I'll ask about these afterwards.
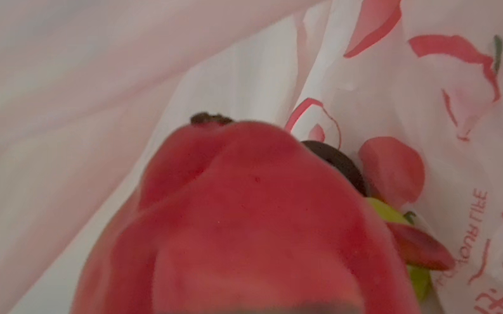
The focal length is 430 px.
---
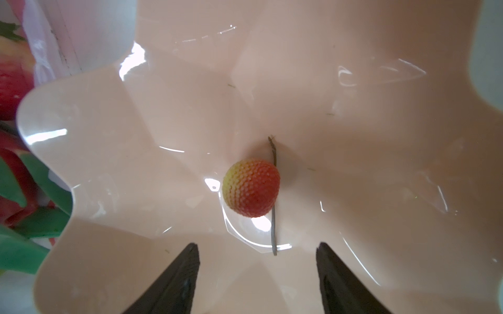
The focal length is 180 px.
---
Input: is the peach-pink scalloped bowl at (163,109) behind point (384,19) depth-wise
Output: Yes.
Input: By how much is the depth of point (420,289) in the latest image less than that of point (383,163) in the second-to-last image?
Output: 14.3cm.
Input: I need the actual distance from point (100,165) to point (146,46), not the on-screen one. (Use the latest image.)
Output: 7.2cm.
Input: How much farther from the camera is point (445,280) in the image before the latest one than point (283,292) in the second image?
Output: 5.0cm.
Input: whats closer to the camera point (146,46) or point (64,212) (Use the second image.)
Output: Point (146,46).
